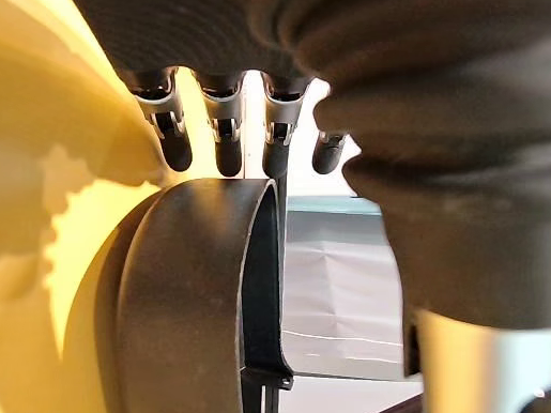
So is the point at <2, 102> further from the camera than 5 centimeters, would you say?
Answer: yes
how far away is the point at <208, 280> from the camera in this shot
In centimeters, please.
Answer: 9.8 centimeters.
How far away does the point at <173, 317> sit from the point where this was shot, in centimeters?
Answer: Somewhere near 9.4 centimeters.
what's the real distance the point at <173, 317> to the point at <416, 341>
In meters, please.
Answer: They're about 0.066 meters apart.
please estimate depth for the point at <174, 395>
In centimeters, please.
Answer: It's about 9.2 centimeters away.
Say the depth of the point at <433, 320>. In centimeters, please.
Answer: Around 5.7 centimeters.
